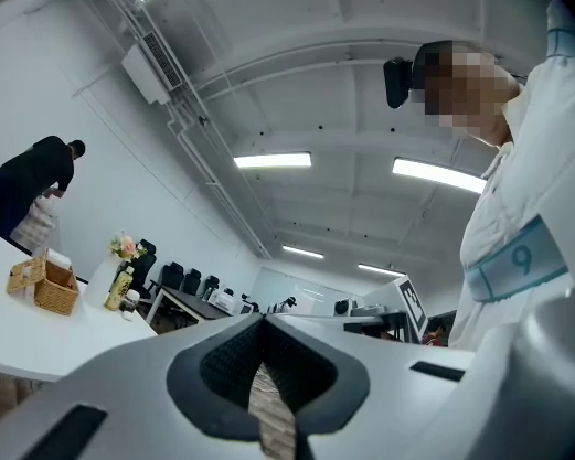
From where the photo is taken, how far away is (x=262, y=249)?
5405 millimetres

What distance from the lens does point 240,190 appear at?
397.0 centimetres

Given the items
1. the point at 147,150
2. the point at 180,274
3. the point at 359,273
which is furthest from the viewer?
the point at 359,273

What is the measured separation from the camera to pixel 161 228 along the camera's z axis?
2.564 metres

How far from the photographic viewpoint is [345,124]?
2285mm

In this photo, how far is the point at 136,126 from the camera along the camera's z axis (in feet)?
5.800

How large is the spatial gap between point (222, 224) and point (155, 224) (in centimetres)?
180.0

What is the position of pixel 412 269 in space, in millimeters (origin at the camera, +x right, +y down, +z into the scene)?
(4025, 1219, 4757)

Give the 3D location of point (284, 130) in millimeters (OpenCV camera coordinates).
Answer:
(-21, -1726, 2683)

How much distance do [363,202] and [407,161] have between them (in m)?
2.041

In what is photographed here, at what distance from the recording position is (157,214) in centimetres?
244.5

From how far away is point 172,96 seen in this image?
5.765ft

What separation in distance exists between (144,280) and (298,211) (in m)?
3.982

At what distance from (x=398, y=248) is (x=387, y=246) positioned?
323mm

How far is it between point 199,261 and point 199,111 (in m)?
3.140

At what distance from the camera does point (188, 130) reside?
224.2cm

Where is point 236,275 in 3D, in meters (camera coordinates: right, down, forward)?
(-1.596, 1.449, 5.021)

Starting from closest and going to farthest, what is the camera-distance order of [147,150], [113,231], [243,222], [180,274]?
[113,231], [147,150], [180,274], [243,222]

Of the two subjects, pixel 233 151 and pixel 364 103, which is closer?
pixel 364 103

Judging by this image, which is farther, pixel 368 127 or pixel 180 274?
pixel 180 274

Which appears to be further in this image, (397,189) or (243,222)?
(243,222)

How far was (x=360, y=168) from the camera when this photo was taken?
293.1 cm

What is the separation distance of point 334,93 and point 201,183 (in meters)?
3.011
